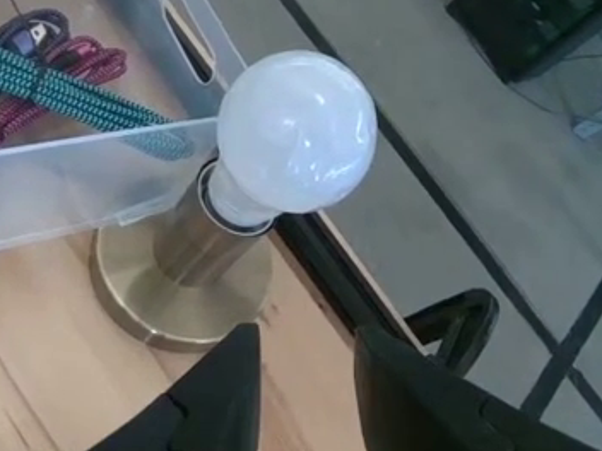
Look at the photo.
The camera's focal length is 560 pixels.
> In the frame, is the white bulb lamp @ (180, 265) left or right of the gripper jaws?
1. right
2. left
2
> Does the gripper's pointing line miss the white bin @ (70, 181) by more than 4.6 cm?
1. Yes
2. No
1
> Assuming the light bulb stays put, should the white bulb lamp be carried down or up in the picture to reach it?
1. up
2. down
1
